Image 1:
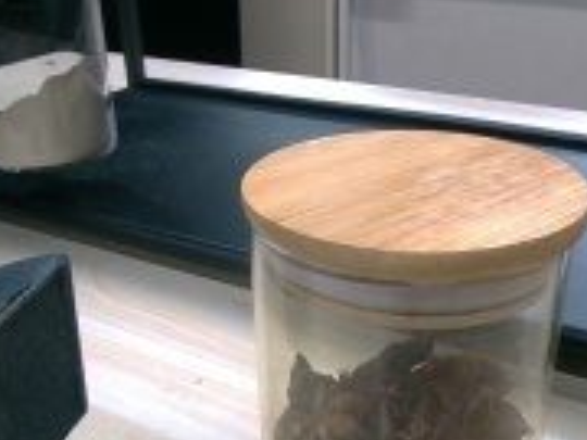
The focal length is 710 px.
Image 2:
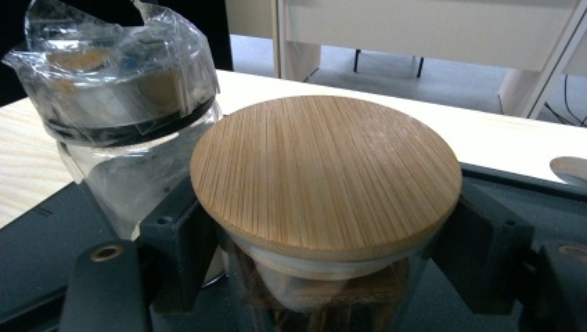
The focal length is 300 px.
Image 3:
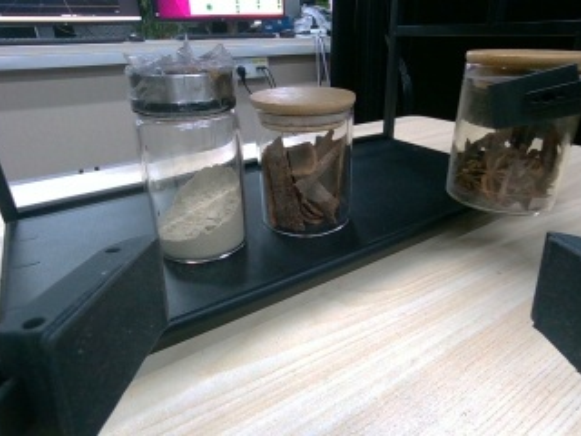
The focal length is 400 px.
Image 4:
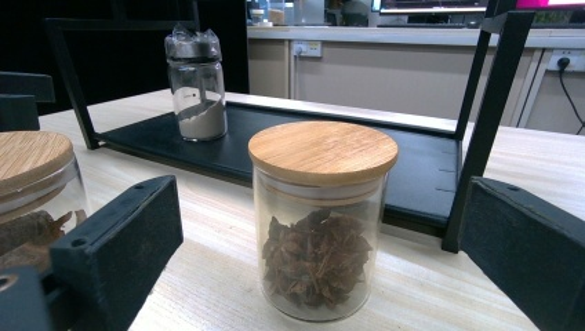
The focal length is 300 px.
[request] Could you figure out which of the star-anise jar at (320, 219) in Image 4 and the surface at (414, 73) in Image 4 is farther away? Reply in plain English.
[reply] As for the star-anise jar at (320, 219) in Image 4 and the surface at (414, 73) in Image 4, the farther away is the surface at (414, 73) in Image 4.
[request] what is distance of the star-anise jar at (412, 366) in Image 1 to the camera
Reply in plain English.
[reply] Relative to the camera, the star-anise jar at (412, 366) in Image 1 sits at a depth of 0.120 meters.
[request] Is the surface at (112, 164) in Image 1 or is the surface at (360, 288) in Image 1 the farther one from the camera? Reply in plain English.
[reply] Comparing the surface at (112, 164) in Image 1 with the surface at (360, 288) in Image 1, the object at greater depth is the surface at (112, 164) in Image 1.
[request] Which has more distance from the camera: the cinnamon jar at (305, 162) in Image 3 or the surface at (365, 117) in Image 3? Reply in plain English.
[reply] Given the surface at (365, 117) in Image 3 and the cinnamon jar at (305, 162) in Image 3, the farther one from the lens is the surface at (365, 117) in Image 3.
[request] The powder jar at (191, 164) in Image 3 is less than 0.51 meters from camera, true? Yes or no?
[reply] Yes
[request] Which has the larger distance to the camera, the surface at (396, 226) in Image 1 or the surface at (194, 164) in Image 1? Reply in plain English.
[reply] Between the surface at (396, 226) in Image 1 and the surface at (194, 164) in Image 1, the one lying at greater depth is the surface at (194, 164) in Image 1.
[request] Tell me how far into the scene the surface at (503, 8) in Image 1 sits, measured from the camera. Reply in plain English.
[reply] From where the picture was taken, the surface at (503, 8) in Image 1 is about 1.607 meters away.
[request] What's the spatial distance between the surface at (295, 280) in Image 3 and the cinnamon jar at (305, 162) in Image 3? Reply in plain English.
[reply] The segment joining the surface at (295, 280) in Image 3 and the cinnamon jar at (305, 162) in Image 3 has a length of 0.073 meters.
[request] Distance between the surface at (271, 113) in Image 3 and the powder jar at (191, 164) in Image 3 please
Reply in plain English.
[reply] Measured point to point, the surface at (271, 113) in Image 3 and the powder jar at (191, 164) in Image 3 are 0.057 meters apart.
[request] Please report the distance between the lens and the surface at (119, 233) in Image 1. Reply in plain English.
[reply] The distance between the lens and the surface at (119, 233) in Image 1 is 0.291 meters.
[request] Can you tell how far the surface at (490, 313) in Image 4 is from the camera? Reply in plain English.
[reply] The range from the camera to the surface at (490, 313) in Image 4 is 0.153 meters.
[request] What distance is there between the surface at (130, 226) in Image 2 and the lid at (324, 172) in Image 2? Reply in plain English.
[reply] The actual distance between the surface at (130, 226) in Image 2 and the lid at (324, 172) in Image 2 is close to 0.089 meters.
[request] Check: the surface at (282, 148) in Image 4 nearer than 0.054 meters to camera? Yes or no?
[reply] No
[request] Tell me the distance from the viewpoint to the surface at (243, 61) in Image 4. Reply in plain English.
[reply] The range from the camera to the surface at (243, 61) in Image 4 is 1.613 meters.
